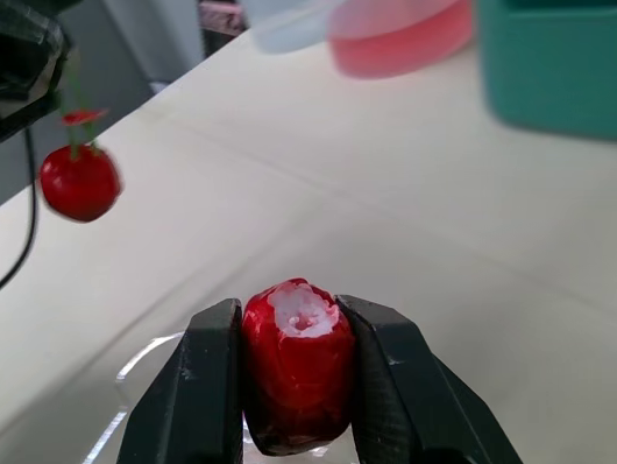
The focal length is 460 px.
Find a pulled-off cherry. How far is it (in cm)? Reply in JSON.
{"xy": [297, 360], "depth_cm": 7.4}
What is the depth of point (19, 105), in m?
0.177
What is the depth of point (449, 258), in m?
0.311
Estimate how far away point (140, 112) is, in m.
0.733
